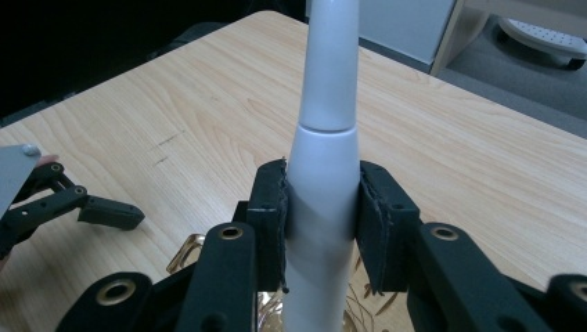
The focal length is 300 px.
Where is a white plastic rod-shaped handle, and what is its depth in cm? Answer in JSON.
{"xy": [323, 165], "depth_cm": 8.3}
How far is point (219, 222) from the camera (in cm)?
24.3
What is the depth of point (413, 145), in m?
0.294
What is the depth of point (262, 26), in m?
0.452
